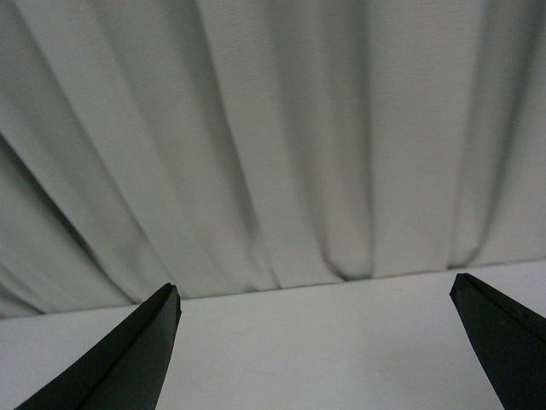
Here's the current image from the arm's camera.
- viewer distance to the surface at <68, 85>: 11.5 inches
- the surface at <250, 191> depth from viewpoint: 13.5 inches
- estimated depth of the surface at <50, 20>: 10.2 inches
